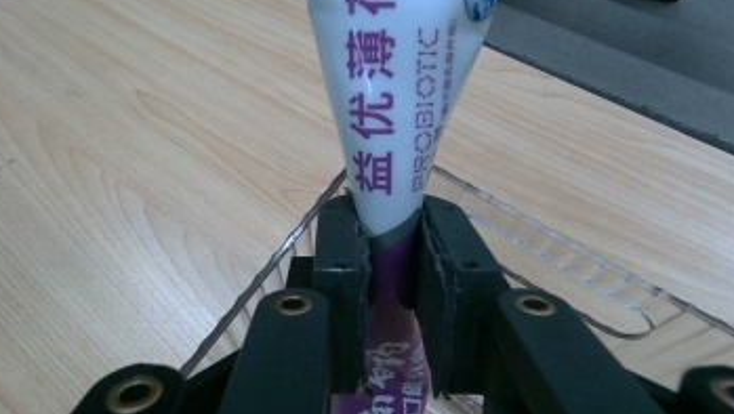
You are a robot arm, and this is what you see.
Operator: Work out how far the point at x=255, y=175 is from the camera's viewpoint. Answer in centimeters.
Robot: The depth is 25.2 centimeters.
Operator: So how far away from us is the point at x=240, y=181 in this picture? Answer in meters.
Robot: About 0.249 meters from the camera.
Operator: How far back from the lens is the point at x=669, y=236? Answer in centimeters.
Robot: It's roughly 25.4 centimeters from the lens.
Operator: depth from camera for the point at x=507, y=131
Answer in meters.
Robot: It's about 0.289 meters away.
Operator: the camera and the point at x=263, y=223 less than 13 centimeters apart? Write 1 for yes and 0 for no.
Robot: 0
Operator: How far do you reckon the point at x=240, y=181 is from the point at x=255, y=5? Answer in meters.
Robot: Close to 0.169 meters.
